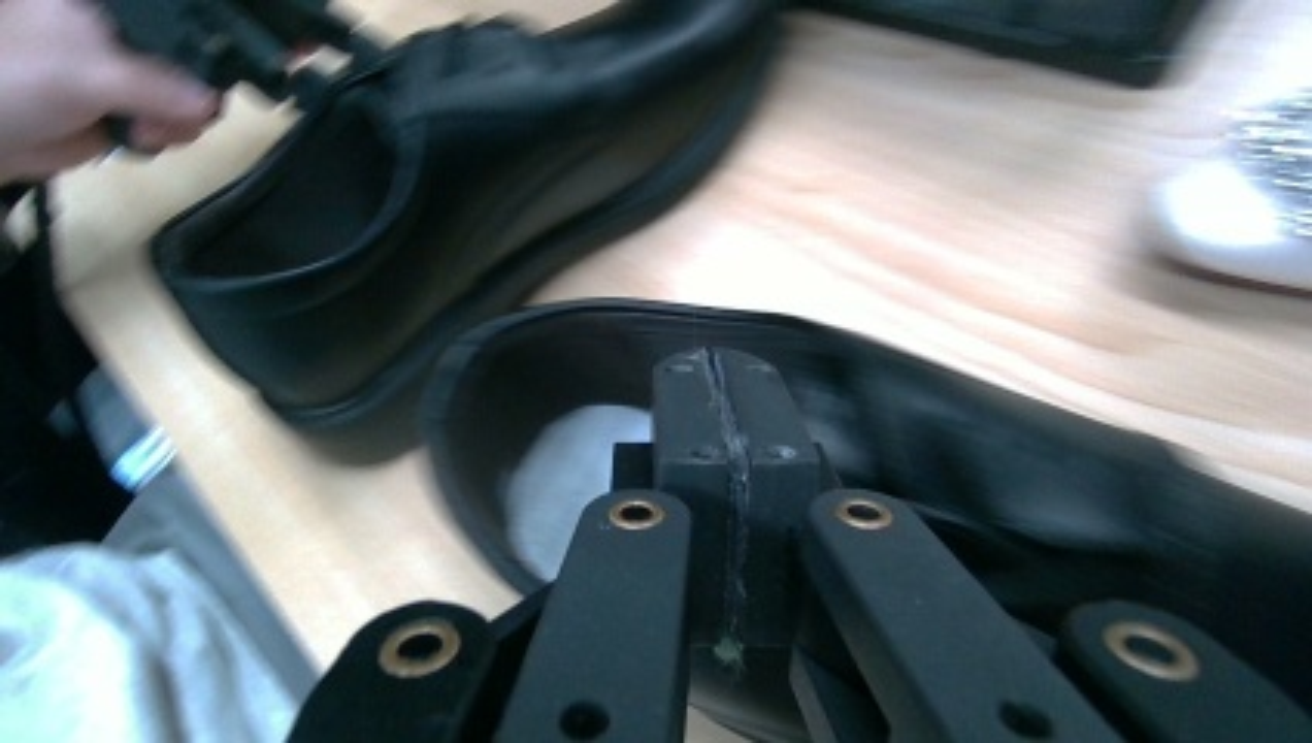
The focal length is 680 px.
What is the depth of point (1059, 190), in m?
0.249
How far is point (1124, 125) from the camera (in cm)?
25.5
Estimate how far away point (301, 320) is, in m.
0.209
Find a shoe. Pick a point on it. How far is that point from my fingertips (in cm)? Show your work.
Where the fingertips would meet: at (707, 410), depth ≈ 11.2 cm
Shoe: at (509, 143), depth ≈ 22.7 cm
Ahead = object depth - fingertip depth = 22.7 - 11.2 = 11.5 cm
Right of the fingertips ≈ -5.8 cm
Down from the fingertips ≈ -8.3 cm
Distance = √(ahead² + right² + down²) = √(11.5² + (-5.8)² + (-8.3)²) = 15.3 cm
